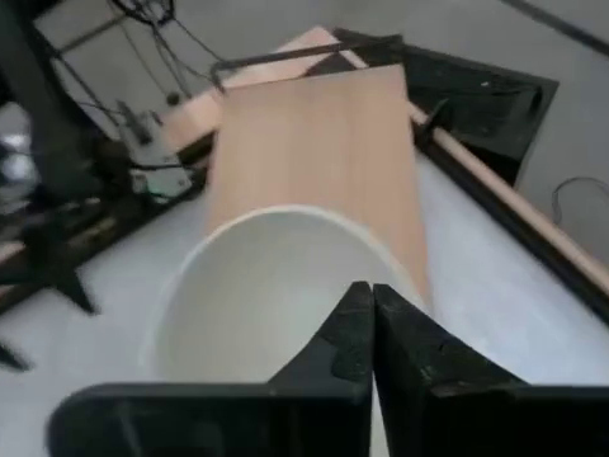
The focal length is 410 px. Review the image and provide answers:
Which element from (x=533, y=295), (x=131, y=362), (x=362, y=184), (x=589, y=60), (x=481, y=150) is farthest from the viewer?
(x=589, y=60)

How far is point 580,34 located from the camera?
1793mm

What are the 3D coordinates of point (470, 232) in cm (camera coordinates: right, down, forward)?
(20.5, 0.6, 48.9)

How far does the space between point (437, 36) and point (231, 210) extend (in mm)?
1997

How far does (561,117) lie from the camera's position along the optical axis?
1578mm

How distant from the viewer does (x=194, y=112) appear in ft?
2.181

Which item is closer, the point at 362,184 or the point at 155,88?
the point at 362,184

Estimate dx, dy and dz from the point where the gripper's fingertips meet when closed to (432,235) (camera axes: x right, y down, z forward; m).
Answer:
(0.143, -0.010, 0.392)

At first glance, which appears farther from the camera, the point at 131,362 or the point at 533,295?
the point at 131,362

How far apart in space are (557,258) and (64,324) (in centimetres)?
62.8

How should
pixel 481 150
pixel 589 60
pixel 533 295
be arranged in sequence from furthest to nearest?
pixel 589 60 > pixel 481 150 > pixel 533 295

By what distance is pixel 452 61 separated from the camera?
997 mm

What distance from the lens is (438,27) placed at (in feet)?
6.645

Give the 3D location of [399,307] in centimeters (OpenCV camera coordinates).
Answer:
(2.0, 1.7, 8.4)

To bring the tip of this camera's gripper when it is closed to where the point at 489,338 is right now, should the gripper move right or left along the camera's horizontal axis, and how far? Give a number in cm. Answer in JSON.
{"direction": "right", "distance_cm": 18.1}

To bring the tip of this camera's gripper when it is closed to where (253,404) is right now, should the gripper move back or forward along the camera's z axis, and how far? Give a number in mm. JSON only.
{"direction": "back", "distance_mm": 74}

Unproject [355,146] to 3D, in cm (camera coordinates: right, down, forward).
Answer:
(5.1, -8.0, 39.4)

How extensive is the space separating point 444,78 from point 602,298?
2.377ft

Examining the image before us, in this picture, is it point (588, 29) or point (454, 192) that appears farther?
point (588, 29)

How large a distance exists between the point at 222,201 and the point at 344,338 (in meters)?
0.349

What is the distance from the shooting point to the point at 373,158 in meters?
0.384

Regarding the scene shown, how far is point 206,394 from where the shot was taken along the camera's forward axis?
0.034 m

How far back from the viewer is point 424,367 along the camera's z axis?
2.37 inches

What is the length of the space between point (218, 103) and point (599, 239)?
1322 millimetres

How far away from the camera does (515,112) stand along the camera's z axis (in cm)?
87.8

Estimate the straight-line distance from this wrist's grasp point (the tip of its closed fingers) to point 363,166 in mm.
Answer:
288

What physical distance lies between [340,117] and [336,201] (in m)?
0.096
